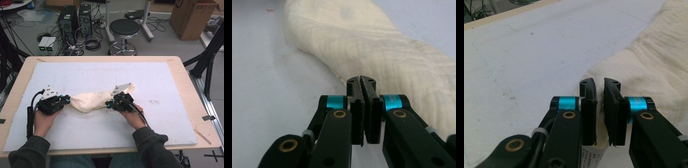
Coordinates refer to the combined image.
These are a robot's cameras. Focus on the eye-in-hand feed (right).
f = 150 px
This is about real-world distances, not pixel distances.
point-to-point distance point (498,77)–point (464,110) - 5.6 centimetres.
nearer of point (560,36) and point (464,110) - Point (464,110).
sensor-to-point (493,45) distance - 26.6 centimetres.
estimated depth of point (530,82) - 20.6 centimetres.
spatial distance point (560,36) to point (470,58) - 14.8 centimetres.
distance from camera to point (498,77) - 21.5 centimetres.
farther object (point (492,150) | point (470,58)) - Point (470,58).
